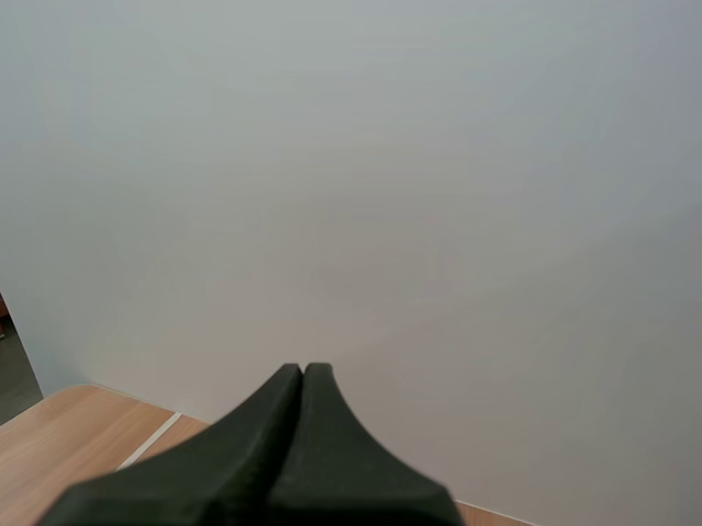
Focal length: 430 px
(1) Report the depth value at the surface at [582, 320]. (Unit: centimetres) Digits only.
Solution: 38.1
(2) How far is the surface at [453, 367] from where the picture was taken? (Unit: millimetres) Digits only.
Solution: 448
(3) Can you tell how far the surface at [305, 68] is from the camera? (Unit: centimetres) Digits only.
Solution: 37.9
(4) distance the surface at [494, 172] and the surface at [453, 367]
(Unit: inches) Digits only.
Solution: 8.2
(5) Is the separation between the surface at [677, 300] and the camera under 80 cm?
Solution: Yes.
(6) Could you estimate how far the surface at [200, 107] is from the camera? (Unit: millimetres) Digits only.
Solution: 432
